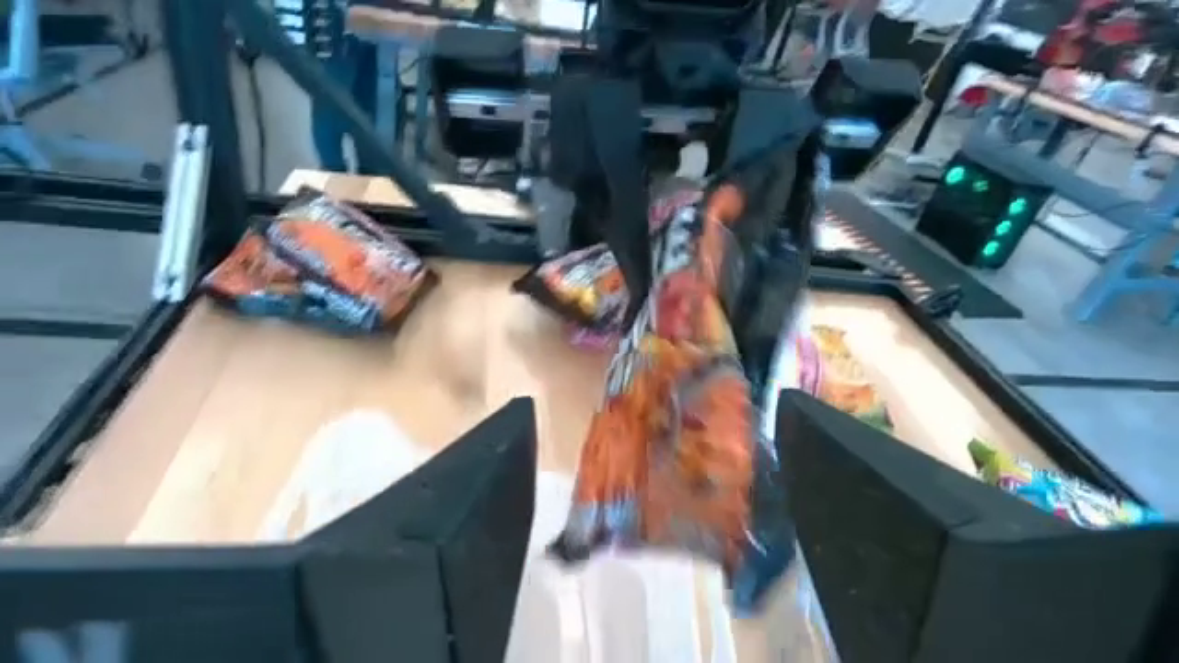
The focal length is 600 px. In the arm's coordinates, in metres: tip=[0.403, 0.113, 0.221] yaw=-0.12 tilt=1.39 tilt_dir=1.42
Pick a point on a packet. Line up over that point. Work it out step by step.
Packet: pixel (678, 398)
Going straight down, the gripper lands at: (616, 543)
Gap right in the picture ≈ 0.012 m
Gap up in the picture ≈ 0.027 m
Picture right, in the arm's axes = (cos(yaw), sin(yaw)) = (cos(-0.12), sin(-0.12)) = (0.993, -0.120)
Picture up, in the arm's axes = (-sin(yaw), cos(yaw)) = (0.120, 0.993)
Move = gap right * picture right + gap up * picture up = 0.012 * (0.993, -0.120) + 0.027 * (0.120, 0.993) = (0.015, 0.025) m
Target = tip + move = (0.403, 0.113) + (0.015, 0.025) = (0.418, 0.138) m
Length of the move = sqrt(0.015^2 + 0.025^2) = 0.029 m
Lined up before the move (within 0.02 m)? 0.029 >= 0.02, so no
